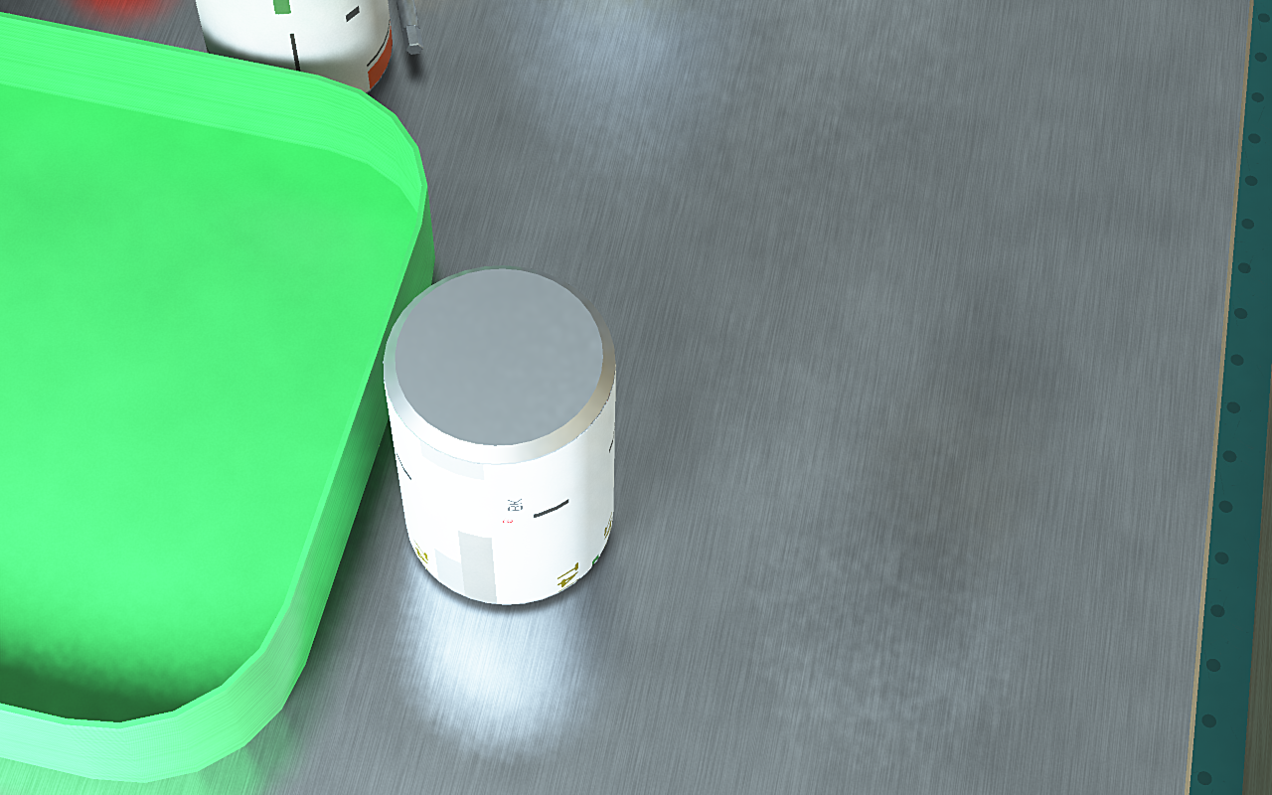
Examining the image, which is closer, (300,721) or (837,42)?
(300,721)

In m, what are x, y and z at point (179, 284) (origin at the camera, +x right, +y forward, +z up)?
(-0.173, 0.855, 0.043)

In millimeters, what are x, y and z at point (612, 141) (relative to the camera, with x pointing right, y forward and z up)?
(-9, 896, 102)

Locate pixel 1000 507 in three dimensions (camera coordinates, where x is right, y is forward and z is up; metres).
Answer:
(0.132, 0.815, -0.040)

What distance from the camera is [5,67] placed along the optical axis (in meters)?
0.891

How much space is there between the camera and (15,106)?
35.28 inches

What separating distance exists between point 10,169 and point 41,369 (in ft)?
0.309

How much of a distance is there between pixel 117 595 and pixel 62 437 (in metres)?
0.069

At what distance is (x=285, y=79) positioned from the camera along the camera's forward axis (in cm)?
85.4

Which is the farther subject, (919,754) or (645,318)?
(645,318)

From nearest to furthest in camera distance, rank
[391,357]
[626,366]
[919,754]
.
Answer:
[391,357], [919,754], [626,366]

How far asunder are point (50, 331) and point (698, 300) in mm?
243

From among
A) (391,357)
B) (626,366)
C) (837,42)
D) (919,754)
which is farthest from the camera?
(837,42)

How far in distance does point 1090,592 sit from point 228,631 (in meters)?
0.303

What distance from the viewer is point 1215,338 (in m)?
0.854

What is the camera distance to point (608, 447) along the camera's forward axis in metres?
0.743

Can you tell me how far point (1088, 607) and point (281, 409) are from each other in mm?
299

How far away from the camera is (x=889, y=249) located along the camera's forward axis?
87.2cm

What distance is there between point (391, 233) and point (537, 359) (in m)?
0.173

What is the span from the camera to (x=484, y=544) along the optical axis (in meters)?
0.749

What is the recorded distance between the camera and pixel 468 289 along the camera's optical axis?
728mm

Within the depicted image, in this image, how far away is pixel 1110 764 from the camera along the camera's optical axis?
766mm
